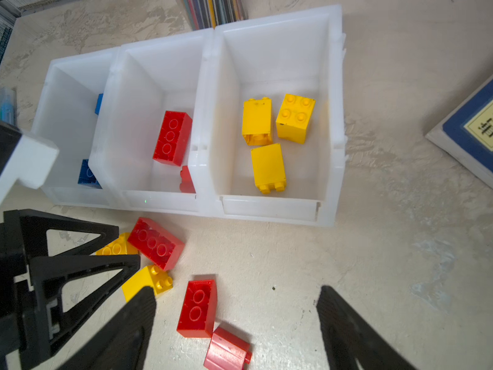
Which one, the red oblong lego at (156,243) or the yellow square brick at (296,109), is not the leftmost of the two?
the yellow square brick
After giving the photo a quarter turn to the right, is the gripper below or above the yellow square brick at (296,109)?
above
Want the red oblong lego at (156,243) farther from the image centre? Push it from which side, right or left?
right
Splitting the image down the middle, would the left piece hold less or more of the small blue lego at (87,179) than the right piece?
more
